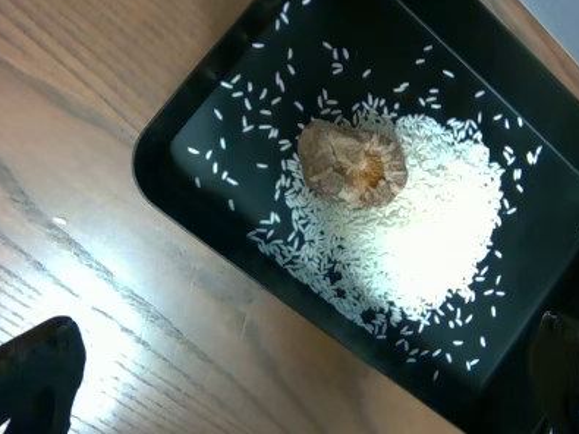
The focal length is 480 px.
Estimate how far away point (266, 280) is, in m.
0.266
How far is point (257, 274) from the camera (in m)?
0.261
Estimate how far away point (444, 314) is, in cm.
29.8
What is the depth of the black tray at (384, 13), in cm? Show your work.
Actual size: about 19.8 cm
Edges: (307, 317), (525, 51)
Size in pixels = sqrt((525 - 307)^2 + (317 - 51)^2) = 344 px
Distance from the camera = focal length * actual size / size in pixels = 480 * 19.8 / 344 = 27.6 cm
